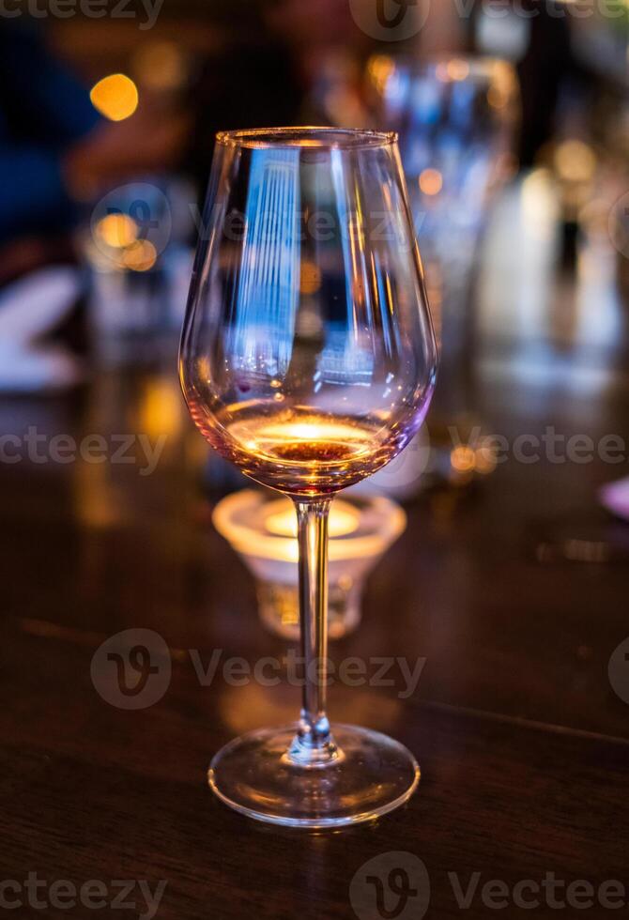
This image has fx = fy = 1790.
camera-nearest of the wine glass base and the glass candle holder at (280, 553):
wine glass base
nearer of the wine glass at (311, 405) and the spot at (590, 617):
wine glass at (311, 405)
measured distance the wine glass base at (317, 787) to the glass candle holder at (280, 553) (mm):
122
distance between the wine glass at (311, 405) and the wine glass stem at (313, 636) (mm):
69
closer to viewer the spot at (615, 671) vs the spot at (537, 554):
spot at (615, 671)
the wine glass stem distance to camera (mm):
531
